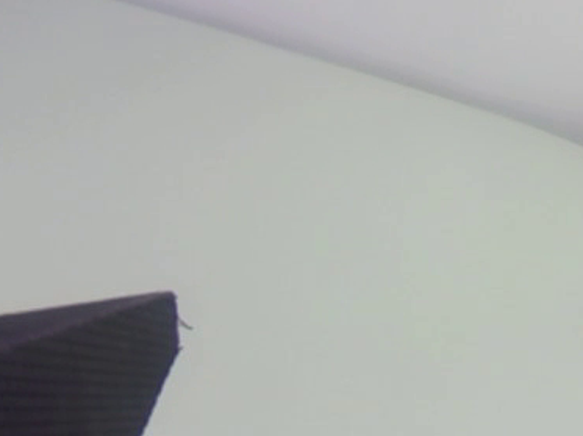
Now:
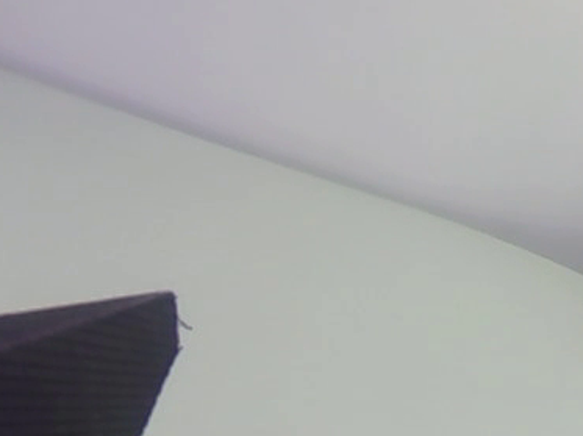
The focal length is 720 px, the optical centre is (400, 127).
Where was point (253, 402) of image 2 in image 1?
[320, 358]
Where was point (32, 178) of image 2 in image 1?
[86, 109]
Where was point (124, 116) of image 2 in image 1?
[186, 27]
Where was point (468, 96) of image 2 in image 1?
[548, 0]
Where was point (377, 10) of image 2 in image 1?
out of view
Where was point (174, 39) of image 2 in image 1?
out of view
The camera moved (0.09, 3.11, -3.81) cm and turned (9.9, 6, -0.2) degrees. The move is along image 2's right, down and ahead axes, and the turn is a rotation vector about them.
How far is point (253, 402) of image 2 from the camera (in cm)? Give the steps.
Match in image 1: (320, 358)
Lens distortion: too large to triangulate
Depth ~ 37.3 cm
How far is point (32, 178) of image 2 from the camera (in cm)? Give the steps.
Match in image 1: (86, 109)
Lens distortion: too large to triangulate
Depth ~ 52.5 cm
